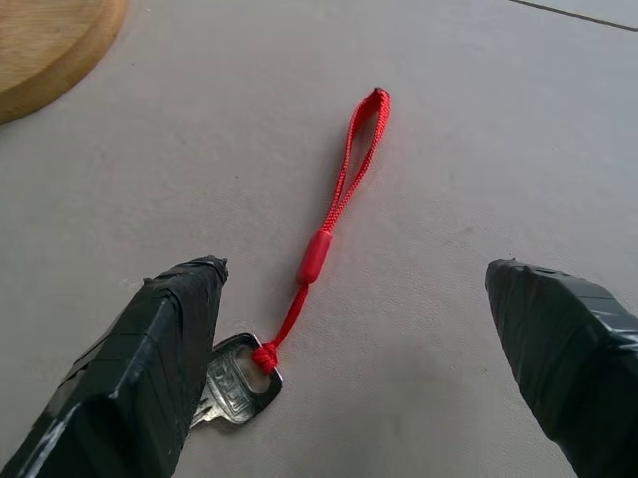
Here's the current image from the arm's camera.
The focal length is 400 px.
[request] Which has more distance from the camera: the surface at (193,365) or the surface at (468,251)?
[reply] The farther one is the surface at (468,251).
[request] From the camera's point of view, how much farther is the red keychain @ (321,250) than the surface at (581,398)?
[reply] Close to 6.2 cm.
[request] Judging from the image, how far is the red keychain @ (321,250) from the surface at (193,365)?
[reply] Looks like 5.9 cm.
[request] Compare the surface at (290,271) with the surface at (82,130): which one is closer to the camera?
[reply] The surface at (290,271), by the look of it.
